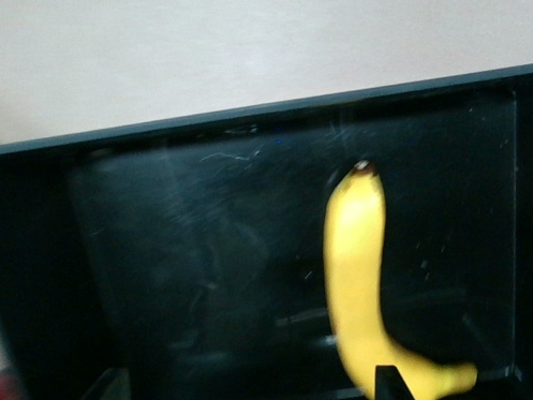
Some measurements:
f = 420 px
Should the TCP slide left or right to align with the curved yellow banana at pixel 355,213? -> Right.
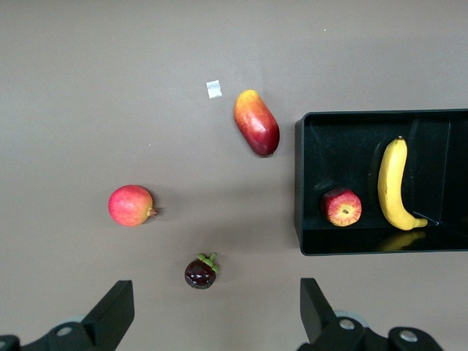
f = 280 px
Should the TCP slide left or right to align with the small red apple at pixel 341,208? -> Right.
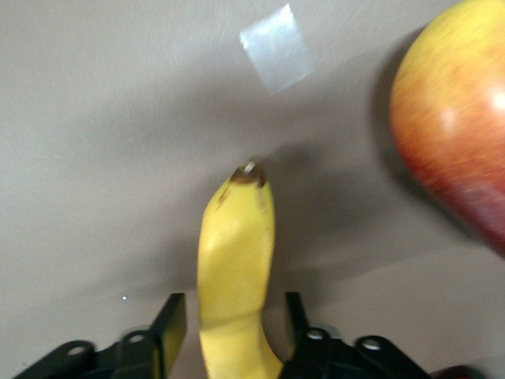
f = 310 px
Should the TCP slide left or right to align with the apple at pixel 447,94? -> Right.
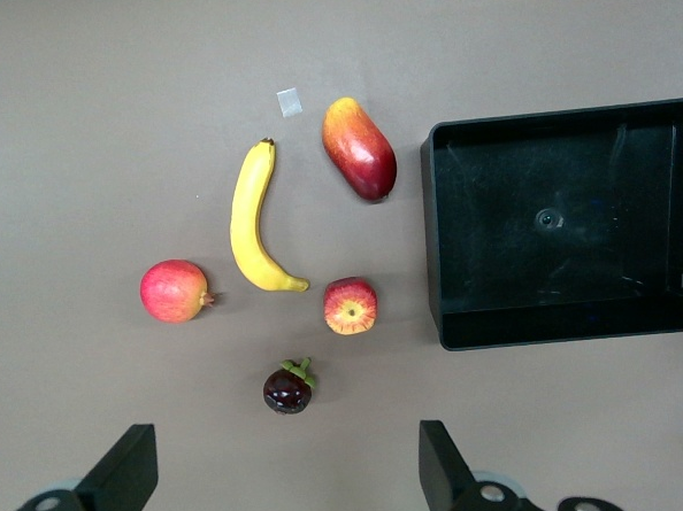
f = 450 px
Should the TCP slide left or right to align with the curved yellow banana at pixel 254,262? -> Left.
